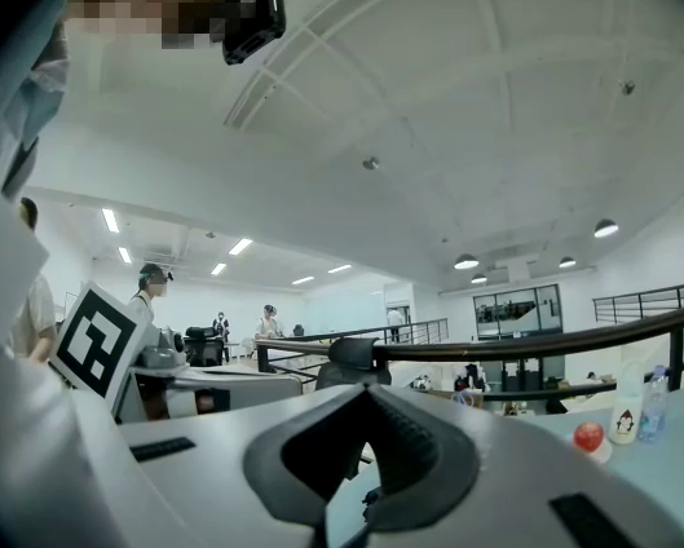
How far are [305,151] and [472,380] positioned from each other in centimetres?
819.0

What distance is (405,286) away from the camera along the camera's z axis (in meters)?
5.20

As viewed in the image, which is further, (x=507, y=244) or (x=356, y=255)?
(x=507, y=244)

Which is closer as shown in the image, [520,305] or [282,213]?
[282,213]

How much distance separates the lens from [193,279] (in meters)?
5.25

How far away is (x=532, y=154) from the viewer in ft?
6.59

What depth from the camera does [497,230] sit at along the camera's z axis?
3.86m

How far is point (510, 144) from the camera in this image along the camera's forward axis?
2021 millimetres

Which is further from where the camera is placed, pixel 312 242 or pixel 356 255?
pixel 356 255

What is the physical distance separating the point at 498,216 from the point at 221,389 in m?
5.04

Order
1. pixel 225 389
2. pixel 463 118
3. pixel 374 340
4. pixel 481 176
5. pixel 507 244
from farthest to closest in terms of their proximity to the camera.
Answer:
pixel 507 244, pixel 481 176, pixel 463 118, pixel 374 340, pixel 225 389

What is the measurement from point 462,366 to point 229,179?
8.31 metres

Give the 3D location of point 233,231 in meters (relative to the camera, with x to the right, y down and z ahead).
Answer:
(-1.264, -0.495, 2.153)

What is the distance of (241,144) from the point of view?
209.1cm

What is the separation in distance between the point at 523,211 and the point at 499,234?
94.0cm

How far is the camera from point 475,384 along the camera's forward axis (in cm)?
534.8

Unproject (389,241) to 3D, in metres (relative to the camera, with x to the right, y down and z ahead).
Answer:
(1.000, -0.708, 4.012)

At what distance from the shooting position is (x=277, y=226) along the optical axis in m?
2.50

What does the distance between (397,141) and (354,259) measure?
1.98 m

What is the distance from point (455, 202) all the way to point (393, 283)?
9.206ft

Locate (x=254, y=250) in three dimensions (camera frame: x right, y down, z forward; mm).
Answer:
(-2298, -636, 4965)

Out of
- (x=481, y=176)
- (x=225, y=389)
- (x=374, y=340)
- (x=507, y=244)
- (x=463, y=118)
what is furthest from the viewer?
(x=507, y=244)

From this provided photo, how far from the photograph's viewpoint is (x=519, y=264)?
13.904 feet
